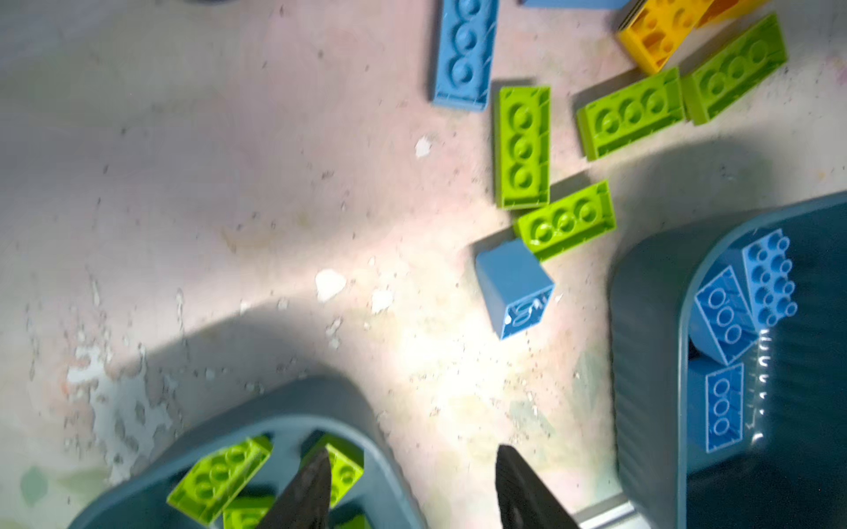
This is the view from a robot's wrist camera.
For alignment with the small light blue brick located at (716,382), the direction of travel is right.
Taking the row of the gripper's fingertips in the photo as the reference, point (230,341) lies above it.
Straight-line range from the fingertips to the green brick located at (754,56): 29.5 centimetres.
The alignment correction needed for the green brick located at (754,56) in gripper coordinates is 21.3 centimetres to the right and 12.4 centimetres up.
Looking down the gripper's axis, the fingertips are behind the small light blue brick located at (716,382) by 10.3 centimetres.
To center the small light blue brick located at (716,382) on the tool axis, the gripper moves 22.7 centimetres to the right and 7.0 centimetres down.
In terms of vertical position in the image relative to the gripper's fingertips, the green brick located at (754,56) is further up.
